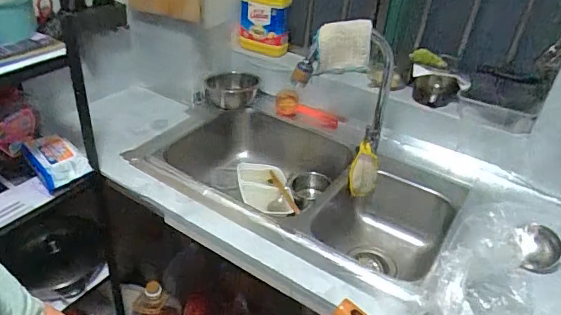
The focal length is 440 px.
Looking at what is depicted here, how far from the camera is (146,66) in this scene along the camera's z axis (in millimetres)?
1364

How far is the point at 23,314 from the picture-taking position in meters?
0.32

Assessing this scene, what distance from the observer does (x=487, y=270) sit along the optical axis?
0.68 m

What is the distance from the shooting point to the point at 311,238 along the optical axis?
2.911 feet

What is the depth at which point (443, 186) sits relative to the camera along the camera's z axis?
3.428 feet

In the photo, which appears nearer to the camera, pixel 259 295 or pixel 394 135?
pixel 394 135

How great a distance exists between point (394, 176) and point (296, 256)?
353mm

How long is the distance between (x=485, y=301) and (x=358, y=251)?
1.387 ft

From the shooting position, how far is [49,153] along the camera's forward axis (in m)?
0.97

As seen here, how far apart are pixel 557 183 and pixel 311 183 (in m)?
0.56

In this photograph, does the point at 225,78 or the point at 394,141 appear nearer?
the point at 394,141

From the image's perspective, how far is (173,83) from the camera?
1341 mm

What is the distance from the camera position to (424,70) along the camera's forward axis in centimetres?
108.9

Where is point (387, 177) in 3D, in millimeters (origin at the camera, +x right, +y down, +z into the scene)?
(250, 48, 1084)

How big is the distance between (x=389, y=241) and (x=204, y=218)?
1.538 feet

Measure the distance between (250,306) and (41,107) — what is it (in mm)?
858

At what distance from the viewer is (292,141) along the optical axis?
52.76 inches

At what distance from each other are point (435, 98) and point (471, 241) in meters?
0.49

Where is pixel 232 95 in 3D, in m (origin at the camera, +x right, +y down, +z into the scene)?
(-0.145, -0.184, 1.309)

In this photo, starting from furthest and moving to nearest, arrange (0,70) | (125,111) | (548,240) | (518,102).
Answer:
(125,111) > (518,102) > (548,240) > (0,70)

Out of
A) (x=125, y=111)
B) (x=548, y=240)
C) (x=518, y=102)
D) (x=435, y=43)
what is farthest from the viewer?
(x=125, y=111)

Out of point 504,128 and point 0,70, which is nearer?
point 0,70

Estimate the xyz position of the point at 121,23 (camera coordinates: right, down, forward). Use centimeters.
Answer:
(-48.7, -41.1, 130.9)
